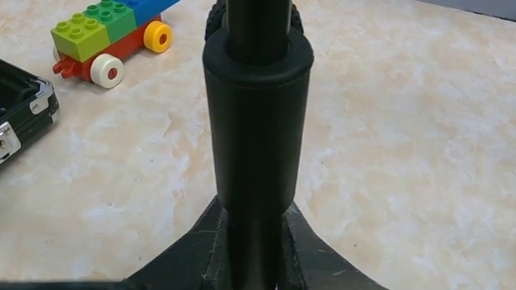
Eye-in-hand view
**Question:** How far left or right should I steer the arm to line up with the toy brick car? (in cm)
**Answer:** left 11.6 centimeters

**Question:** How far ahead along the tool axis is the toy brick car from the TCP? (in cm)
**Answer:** about 23.7 centimeters

